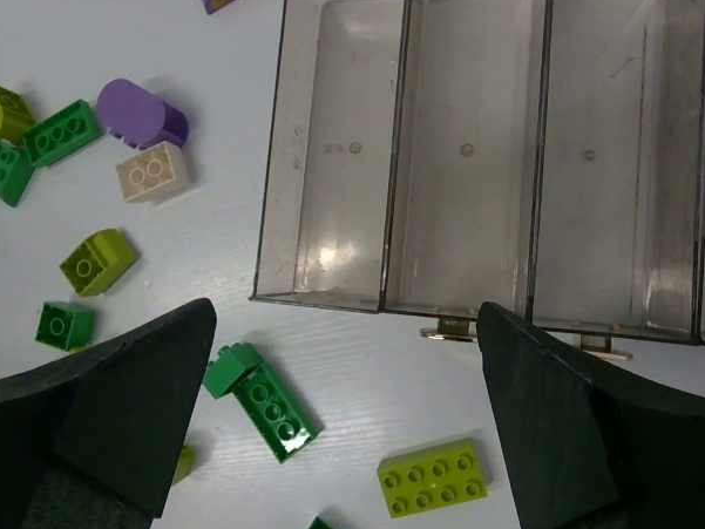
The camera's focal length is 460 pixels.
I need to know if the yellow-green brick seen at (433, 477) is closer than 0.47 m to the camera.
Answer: Yes
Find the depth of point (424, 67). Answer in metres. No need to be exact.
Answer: 0.32 m
